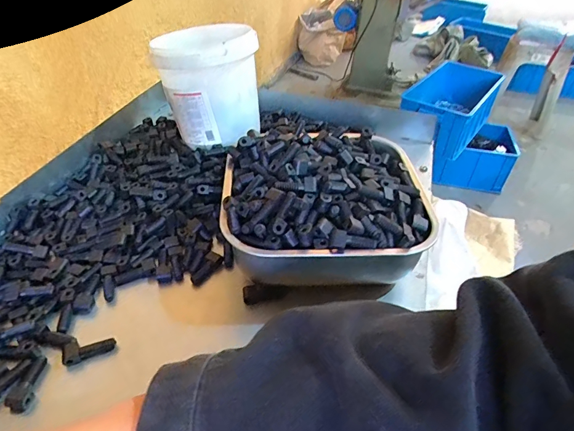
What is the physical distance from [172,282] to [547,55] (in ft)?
7.934

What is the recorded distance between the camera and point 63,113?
1192mm

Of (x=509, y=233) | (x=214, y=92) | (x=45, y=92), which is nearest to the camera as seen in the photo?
(x=214, y=92)

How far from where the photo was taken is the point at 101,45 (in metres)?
1.272

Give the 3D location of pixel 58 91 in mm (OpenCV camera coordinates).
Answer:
(-661, -359, 1156)

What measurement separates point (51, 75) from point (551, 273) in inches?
50.49

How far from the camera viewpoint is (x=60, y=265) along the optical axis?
0.349 m

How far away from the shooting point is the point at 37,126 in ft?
3.658

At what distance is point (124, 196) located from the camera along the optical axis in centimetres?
42.0

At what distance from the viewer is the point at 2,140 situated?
3.347 feet

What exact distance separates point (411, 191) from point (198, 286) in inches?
8.06

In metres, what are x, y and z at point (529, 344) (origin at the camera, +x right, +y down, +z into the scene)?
(0.119, 0.063, 0.195)

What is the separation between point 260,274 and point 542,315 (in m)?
0.199

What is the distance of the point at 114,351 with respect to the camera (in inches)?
11.84

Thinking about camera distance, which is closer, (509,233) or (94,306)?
(94,306)

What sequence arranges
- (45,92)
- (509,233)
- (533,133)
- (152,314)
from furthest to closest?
(533,133)
(509,233)
(45,92)
(152,314)

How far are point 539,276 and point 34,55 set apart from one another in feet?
4.093

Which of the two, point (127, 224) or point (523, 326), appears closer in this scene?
point (523, 326)

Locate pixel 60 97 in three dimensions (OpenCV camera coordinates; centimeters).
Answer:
(-66.2, -34.5, 116.8)

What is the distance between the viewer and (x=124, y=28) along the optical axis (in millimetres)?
1353

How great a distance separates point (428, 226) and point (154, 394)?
23.1cm

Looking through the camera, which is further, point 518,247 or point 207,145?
point 518,247

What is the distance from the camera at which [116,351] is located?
30.2 centimetres
